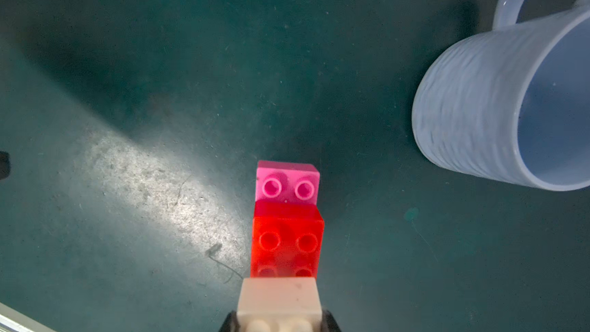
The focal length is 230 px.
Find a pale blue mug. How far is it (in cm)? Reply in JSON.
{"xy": [504, 110], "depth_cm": 12.6}
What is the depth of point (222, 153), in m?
0.210
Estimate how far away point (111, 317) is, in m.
0.253
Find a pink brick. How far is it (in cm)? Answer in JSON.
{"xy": [287, 182], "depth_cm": 11.6}
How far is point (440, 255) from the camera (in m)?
0.251
